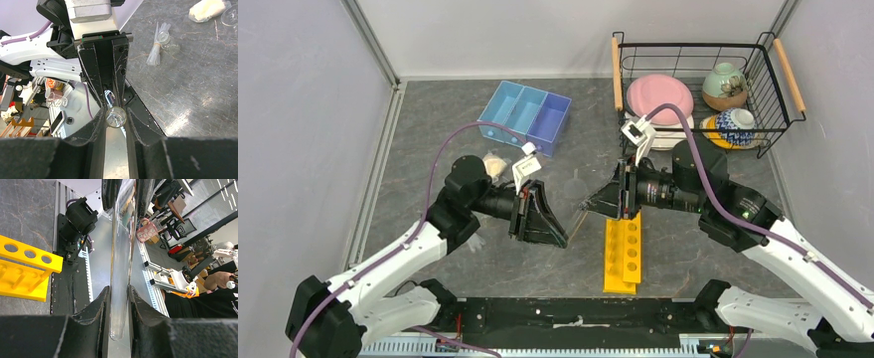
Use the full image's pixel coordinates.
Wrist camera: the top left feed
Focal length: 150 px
If you stretched a string from point (198, 20) straight to point (187, 134), how long would it be? Answer in centimeters. Answer in JSON.
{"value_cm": 33.8}
Is point (214, 144) set back farther from the camera than point (142, 15)? Answer in JSON.
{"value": false}
Point (198, 20) is it farther from camera than point (95, 151)? Answer in JSON.
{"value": true}
Compute the depth of point (230, 79) in camera coordinates. Answer in centimeters. Answer in JSON.
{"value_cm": 36.4}
Compare the depth of point (45, 13) and point (187, 134). Which is farther? Answer in JSON.
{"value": "point (187, 134)"}
